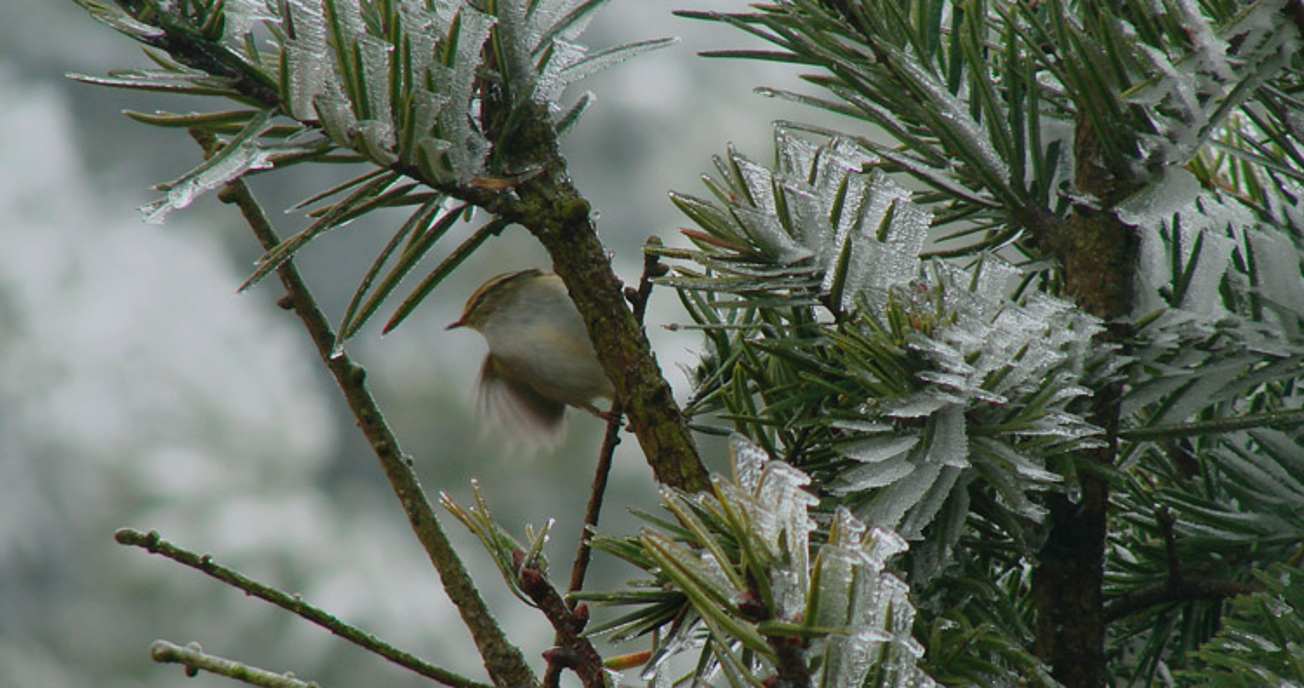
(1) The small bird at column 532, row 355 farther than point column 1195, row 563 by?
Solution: 0.223 m
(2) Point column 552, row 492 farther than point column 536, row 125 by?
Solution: 0.385 m
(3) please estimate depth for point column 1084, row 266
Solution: 0.179 m
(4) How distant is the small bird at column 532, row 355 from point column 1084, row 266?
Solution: 0.247 m
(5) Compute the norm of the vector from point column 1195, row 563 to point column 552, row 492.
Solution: 0.381 m
